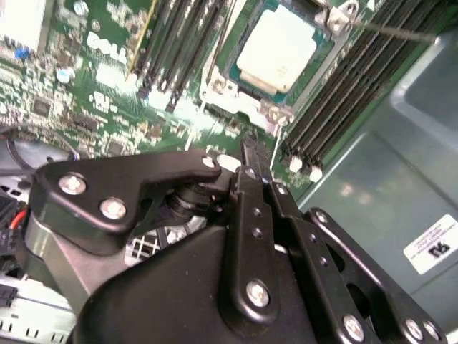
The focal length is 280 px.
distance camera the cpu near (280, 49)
7.2 inches
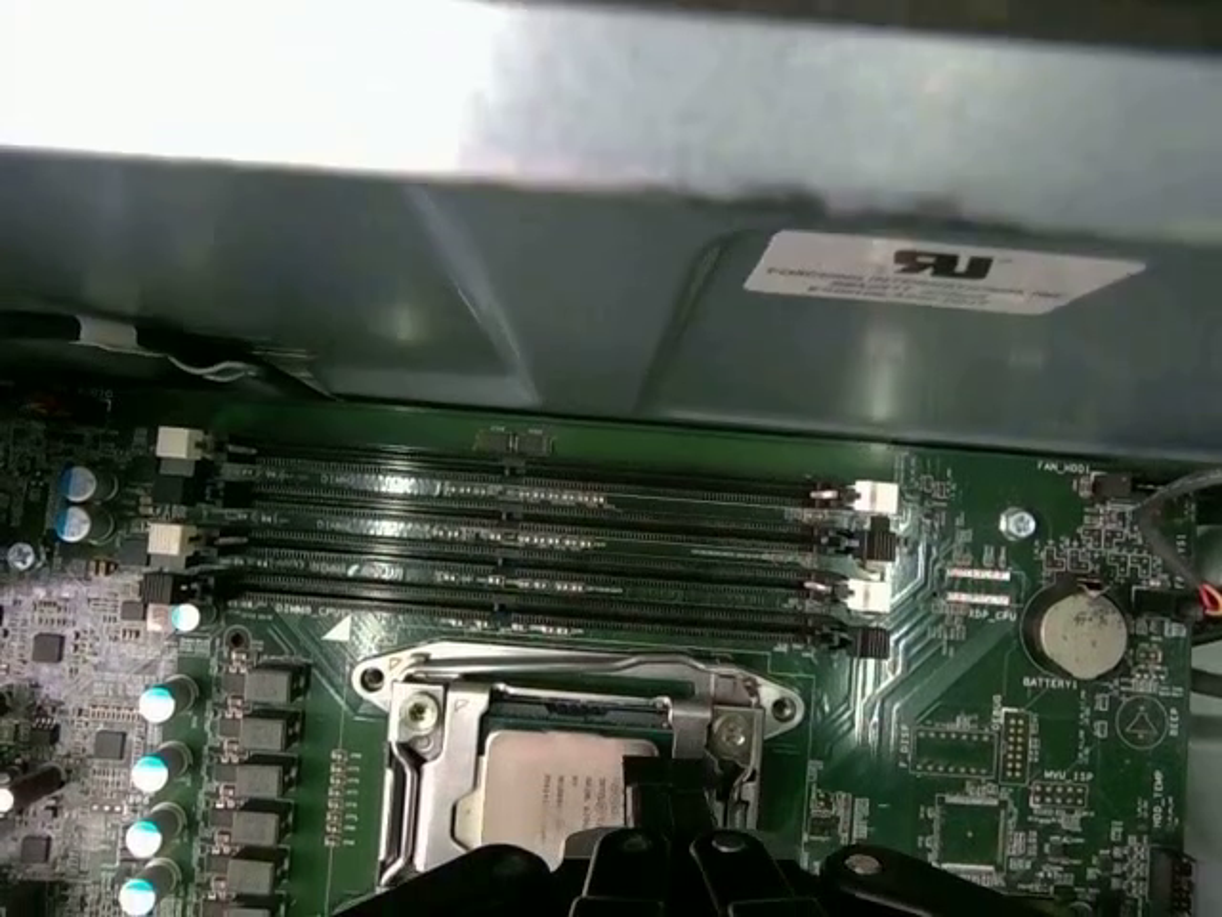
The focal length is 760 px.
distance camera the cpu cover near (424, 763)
6.6 inches
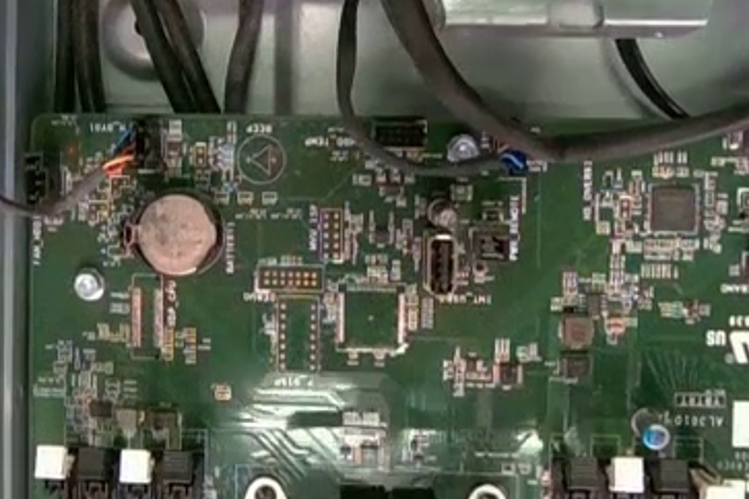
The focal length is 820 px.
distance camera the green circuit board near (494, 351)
8.0 inches
